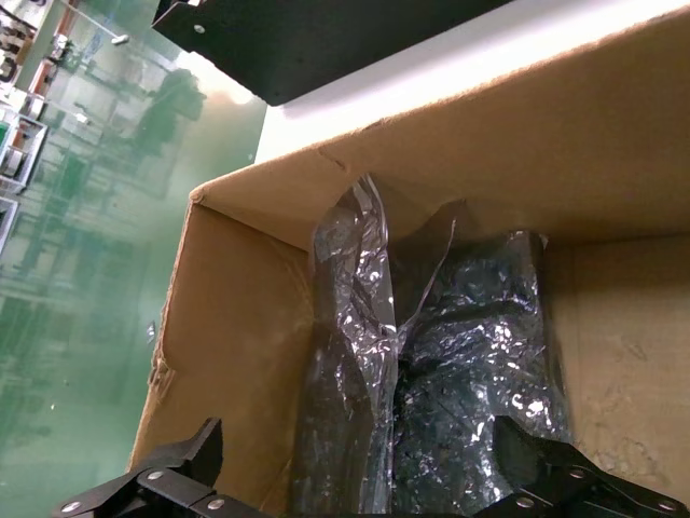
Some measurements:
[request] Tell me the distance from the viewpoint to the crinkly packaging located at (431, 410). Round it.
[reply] 0.26 m.
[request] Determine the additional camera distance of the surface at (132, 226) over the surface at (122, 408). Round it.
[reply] 0.60 m.
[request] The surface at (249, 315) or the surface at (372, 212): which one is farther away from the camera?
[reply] The surface at (249, 315).
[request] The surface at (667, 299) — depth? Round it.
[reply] 0.21 m.
